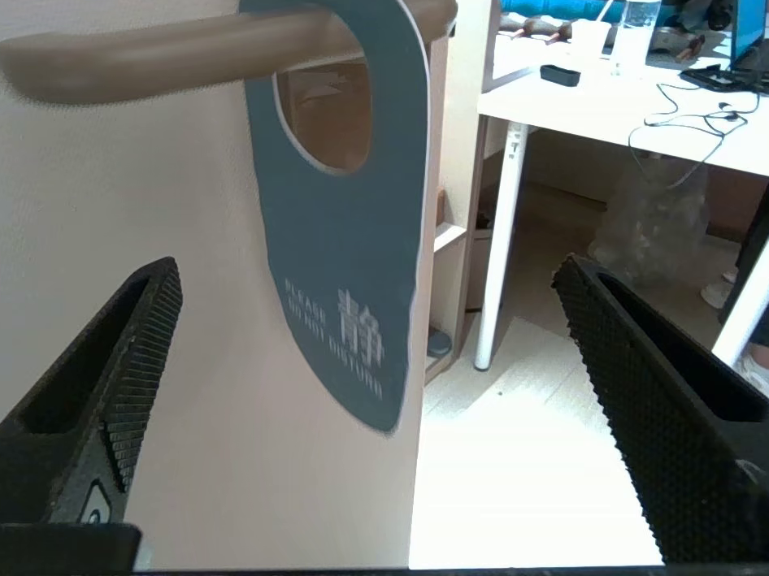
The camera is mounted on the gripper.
would the handle be more than 0.7 cm across
Answer:
yes
Whats the length of the handle
Answer:
9.1 cm
How far into the scene is the handle, counting from the camera?
Answer:
13.0 cm
